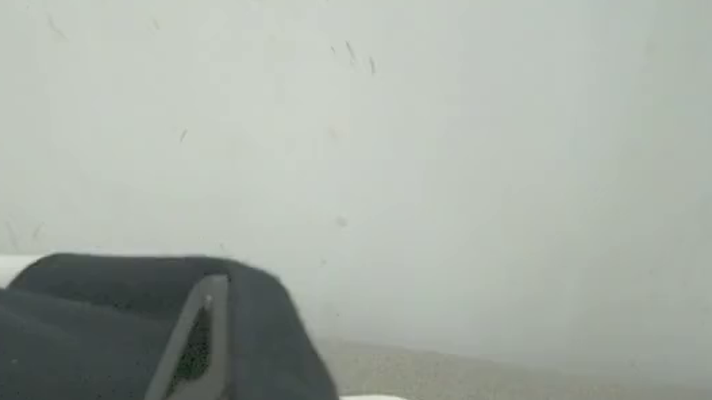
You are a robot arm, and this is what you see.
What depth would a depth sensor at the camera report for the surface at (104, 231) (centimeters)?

The camera is 68.7 centimetres from the surface at (104, 231).

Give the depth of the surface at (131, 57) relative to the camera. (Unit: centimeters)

It's 58.7 centimetres away.

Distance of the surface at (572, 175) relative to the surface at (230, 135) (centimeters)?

Roughly 29.3 centimetres.

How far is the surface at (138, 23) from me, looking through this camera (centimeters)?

That's 57.0 centimetres.

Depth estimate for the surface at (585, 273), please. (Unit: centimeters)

It's 61.9 centimetres away.

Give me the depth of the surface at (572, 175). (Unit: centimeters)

57.9 centimetres or so.

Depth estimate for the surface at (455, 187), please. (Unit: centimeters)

Estimated at 60.0 centimetres.

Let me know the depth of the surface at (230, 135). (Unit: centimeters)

It's roughly 61.0 centimetres from the lens.

